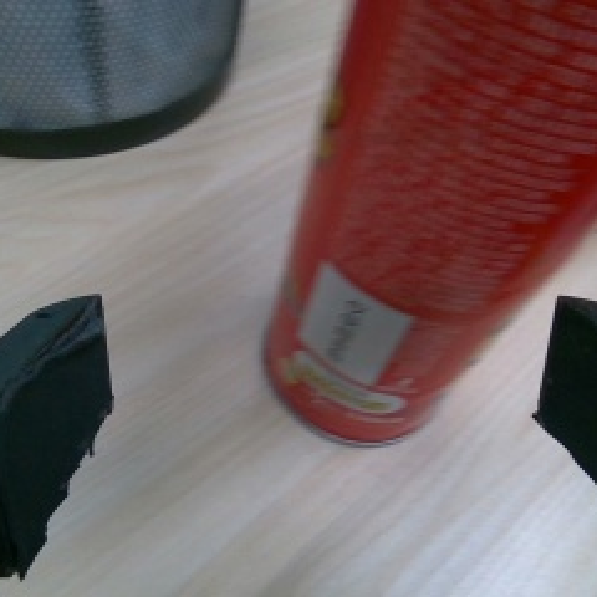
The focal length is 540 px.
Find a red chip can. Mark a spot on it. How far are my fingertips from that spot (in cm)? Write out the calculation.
Where the fingertips would meet: at (327, 334), depth ≈ 11.4 cm
Red chip can: at (511, 100), depth ≈ 8.6 cm
Forward = object depth - fingertip depth = 8.6 - 11.4 = -2.8 cm
Right of the fingertips ≈ 2.7 cm
Down from the fingertips ≈ -3.9 cm
Straight-line distance = √(forward² + right² + down²) = √((-2.8)² + 2.7² + (-3.9)²) = 5.5 cm
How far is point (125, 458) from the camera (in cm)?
17.3
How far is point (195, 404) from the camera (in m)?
0.19
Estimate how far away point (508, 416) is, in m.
0.20
